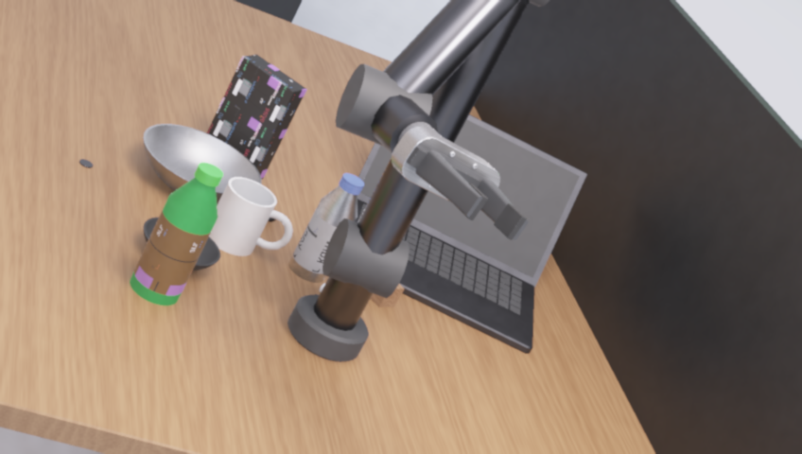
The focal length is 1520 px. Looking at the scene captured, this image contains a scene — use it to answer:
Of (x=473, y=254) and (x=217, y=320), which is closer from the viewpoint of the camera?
(x=217, y=320)

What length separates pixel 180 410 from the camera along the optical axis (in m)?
1.593

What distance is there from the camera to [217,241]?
1.936 m

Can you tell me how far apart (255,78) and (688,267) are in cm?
65.0

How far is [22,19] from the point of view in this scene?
2.266 metres

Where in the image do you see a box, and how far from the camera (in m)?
(256, 111), 2.116 m

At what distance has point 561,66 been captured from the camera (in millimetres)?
2617

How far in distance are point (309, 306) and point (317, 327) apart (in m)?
0.041

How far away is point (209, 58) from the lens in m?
2.482

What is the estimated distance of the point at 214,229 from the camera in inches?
76.30

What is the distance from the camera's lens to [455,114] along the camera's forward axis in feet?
5.619

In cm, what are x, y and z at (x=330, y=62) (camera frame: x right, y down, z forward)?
(-12.7, -29.5, 273.4)

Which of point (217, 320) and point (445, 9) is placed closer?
point (445, 9)

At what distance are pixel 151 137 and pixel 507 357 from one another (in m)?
0.564

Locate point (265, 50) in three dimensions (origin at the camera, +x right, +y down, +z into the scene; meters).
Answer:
(-0.235, -0.306, 2.633)

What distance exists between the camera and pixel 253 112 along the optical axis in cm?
211.8

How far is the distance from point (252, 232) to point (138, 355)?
0.330 meters
